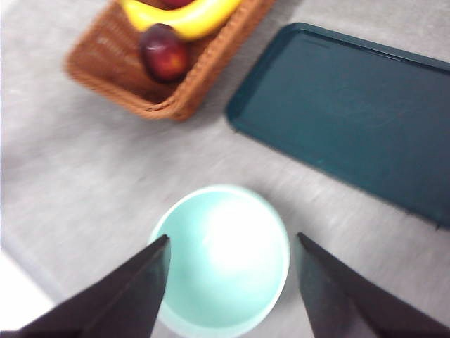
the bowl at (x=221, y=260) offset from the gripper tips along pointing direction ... 6 inches
